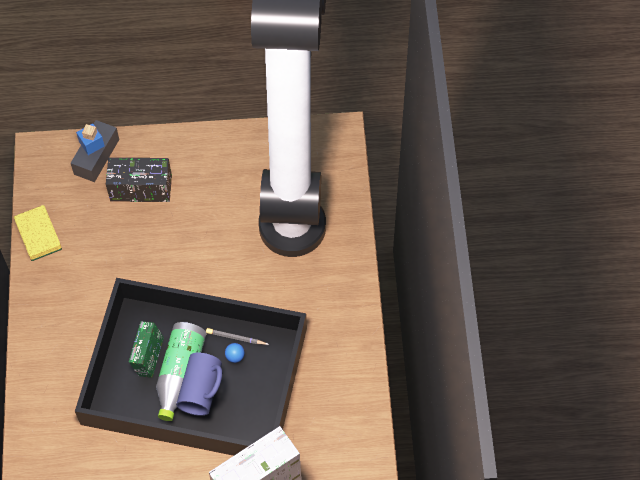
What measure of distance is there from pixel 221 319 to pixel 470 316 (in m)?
0.793

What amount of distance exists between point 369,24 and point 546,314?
1039 mm

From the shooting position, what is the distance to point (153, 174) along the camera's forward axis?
3.108 m

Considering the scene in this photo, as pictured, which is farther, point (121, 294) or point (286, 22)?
point (121, 294)

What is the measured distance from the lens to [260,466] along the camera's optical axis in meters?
2.655

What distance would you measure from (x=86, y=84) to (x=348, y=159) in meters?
1.229

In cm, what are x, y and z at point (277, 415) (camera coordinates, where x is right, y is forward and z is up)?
(-8.3, 284.6, -34.3)

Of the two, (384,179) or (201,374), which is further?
(384,179)

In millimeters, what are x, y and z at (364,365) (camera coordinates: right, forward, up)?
(91, 2976, -257)

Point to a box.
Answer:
(146, 349)

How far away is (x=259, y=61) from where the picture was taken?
4191mm

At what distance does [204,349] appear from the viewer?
2993 mm

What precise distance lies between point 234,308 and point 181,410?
23.3cm

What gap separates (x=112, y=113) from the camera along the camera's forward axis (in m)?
4.112

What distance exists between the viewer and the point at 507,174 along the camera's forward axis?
4005mm

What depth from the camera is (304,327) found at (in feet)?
9.731

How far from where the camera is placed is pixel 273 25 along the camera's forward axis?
8.443 ft

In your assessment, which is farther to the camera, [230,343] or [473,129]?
[473,129]
